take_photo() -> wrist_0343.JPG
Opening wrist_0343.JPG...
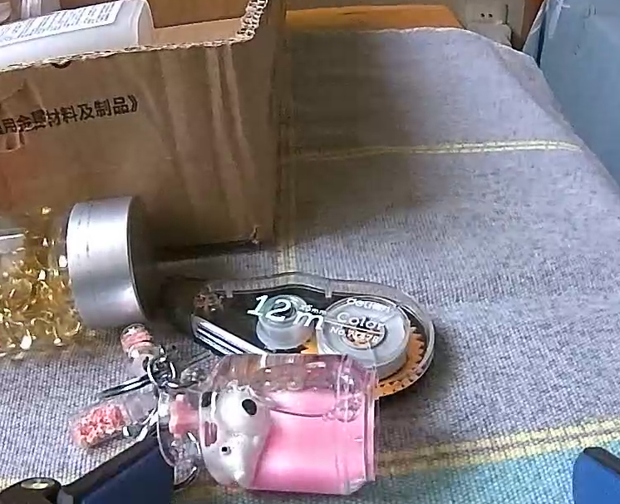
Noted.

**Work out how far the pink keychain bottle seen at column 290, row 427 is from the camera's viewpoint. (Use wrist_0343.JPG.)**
About 133mm.

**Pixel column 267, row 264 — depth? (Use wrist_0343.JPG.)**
About 212mm.

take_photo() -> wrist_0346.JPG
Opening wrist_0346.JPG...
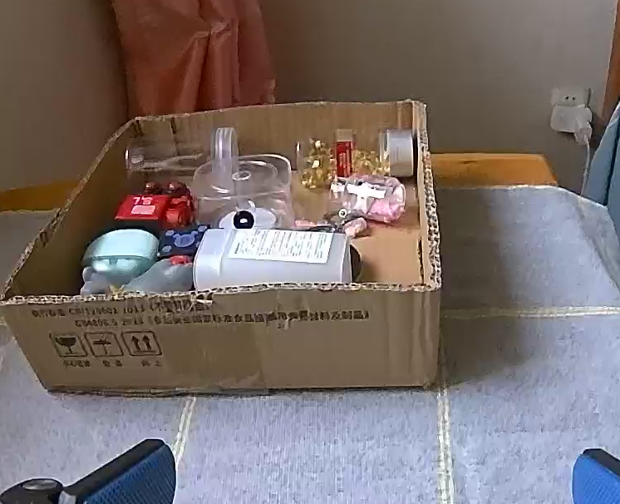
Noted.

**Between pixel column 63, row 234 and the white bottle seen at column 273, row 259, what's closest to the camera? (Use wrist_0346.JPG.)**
The white bottle seen at column 273, row 259.

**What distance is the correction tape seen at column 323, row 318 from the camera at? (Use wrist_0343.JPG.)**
About 175mm.

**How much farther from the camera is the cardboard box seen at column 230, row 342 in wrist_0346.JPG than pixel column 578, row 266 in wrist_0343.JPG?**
125mm.

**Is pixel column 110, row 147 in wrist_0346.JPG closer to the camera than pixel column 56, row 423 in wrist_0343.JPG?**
No.

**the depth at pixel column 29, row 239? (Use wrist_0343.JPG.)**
About 174mm.

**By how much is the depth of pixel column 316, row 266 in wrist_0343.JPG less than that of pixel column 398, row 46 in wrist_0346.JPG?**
1012mm.

